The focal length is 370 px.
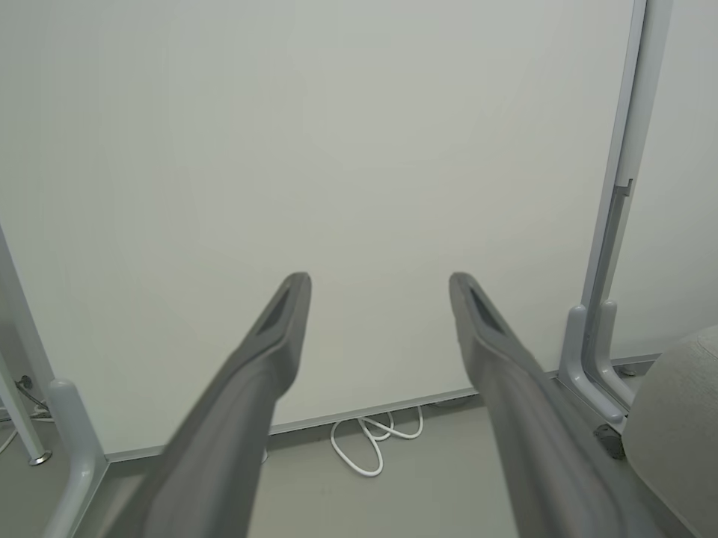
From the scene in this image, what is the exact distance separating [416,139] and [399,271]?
0.731ft

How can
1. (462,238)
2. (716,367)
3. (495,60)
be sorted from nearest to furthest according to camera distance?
1. (716,367)
2. (495,60)
3. (462,238)

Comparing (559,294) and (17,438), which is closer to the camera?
(559,294)

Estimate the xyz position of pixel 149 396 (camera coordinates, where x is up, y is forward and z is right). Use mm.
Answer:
(-216, 647, -353)

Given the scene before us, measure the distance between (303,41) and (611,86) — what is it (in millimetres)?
517

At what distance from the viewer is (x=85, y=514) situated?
651 mm

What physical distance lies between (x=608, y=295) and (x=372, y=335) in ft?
1.715

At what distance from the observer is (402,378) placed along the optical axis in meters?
0.725

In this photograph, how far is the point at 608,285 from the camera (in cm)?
73.0

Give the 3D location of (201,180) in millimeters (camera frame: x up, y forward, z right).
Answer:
(127, 534, -223)

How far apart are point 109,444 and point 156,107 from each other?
0.578 m

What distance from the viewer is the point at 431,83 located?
0.531 m

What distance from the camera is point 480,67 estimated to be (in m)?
0.533

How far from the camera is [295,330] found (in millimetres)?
93

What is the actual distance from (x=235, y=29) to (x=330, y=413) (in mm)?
655

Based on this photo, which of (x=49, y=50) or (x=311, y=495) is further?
(x=311, y=495)

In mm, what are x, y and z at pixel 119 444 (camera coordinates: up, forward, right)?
(-312, 674, -423)

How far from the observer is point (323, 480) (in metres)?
0.690

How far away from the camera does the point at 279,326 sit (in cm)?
8.9

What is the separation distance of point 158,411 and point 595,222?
87.7cm

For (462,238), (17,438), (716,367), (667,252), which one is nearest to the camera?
(716,367)

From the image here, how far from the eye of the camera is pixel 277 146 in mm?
533

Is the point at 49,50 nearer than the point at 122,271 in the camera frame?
Yes
